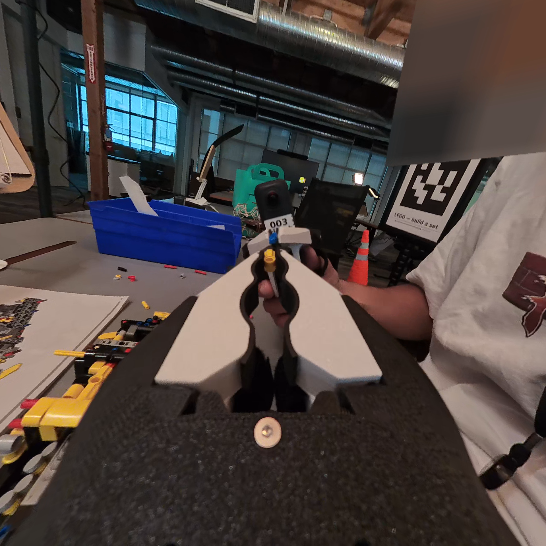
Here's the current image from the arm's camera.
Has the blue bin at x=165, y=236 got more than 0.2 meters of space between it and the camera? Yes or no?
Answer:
yes
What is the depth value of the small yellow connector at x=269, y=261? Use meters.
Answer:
around 0.13 meters
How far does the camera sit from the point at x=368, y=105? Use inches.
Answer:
around 190 inches
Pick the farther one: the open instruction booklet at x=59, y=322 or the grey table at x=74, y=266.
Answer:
the grey table
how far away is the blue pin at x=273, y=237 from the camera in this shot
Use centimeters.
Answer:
around 16 centimeters
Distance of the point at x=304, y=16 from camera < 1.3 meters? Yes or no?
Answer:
no
